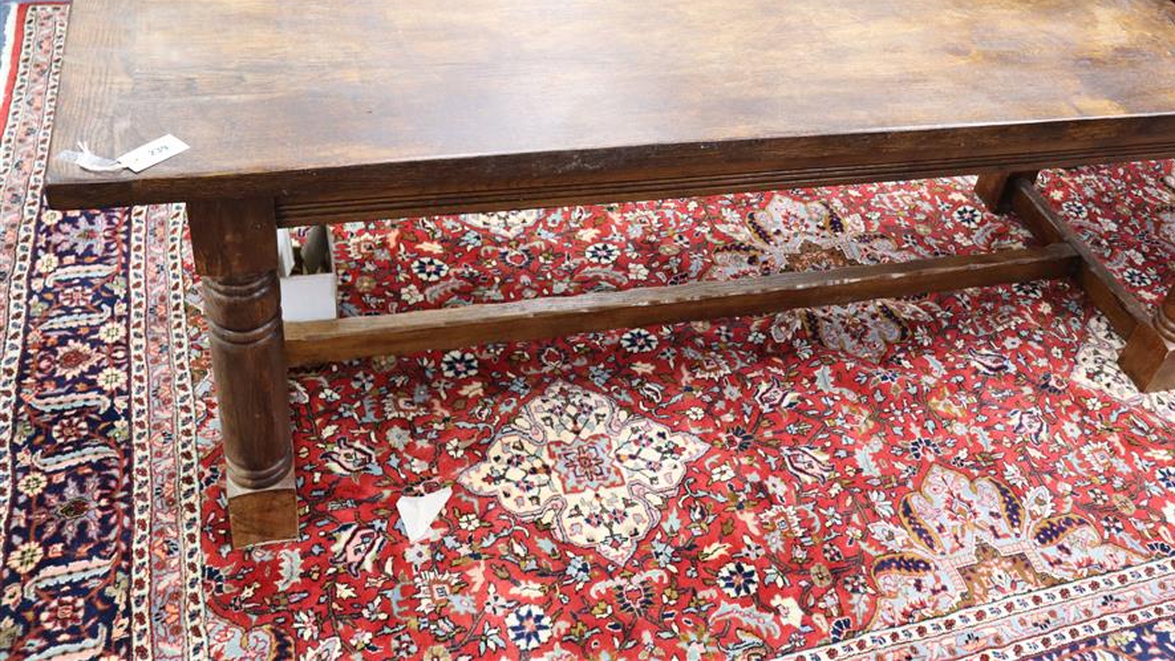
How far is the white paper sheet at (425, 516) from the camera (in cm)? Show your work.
Endpoints: (396, 505), (451, 493)
Real size ≈ 10.3 cm
Apparent size = √((451 − 396)² + (505 − 493)²) = 56 px
Focal length ≈ 1030 px
Distance = focal length × real size / apparent size = 1030 × 10.3 / 56 = 189.4 cm
